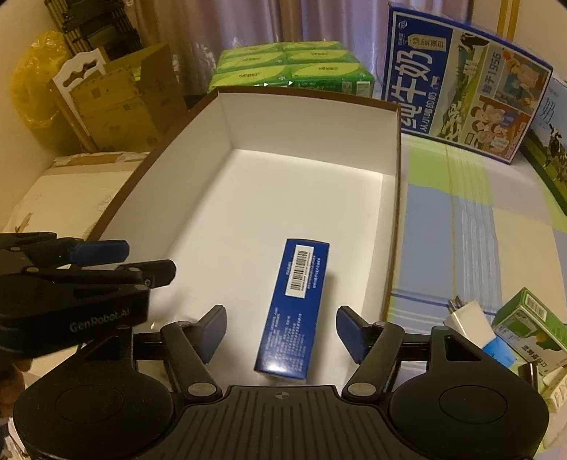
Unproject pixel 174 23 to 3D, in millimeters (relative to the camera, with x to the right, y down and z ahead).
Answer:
(-536, -1045, 982)

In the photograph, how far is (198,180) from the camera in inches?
13.33

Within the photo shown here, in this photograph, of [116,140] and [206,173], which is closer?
[206,173]

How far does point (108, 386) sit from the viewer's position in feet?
0.155

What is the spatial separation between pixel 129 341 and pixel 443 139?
19.22 inches

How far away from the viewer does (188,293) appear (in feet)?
0.912

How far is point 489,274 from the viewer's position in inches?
10.09

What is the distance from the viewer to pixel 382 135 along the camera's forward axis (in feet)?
0.996

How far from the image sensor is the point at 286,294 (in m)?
0.203

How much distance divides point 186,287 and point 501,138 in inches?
20.81

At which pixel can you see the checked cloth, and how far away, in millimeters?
(465, 220), 302 millimeters

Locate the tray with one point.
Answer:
[395,198]

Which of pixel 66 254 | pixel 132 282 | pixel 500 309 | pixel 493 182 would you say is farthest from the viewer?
pixel 493 182

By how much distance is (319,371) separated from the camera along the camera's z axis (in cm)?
22.2

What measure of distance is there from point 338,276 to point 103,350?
0.240 meters

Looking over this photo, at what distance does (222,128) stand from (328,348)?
308 millimetres

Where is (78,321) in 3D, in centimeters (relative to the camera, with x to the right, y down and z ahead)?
(-7.6, 3.3, 7.5)

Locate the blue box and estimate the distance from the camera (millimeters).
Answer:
[295, 311], 195 millimeters

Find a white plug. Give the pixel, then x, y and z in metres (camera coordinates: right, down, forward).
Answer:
(472, 318), at (0.188, 0.085, 0.211)

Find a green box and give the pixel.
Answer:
(534, 329)

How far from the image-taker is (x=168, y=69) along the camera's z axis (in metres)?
0.783

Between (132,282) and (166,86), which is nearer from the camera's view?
(132,282)
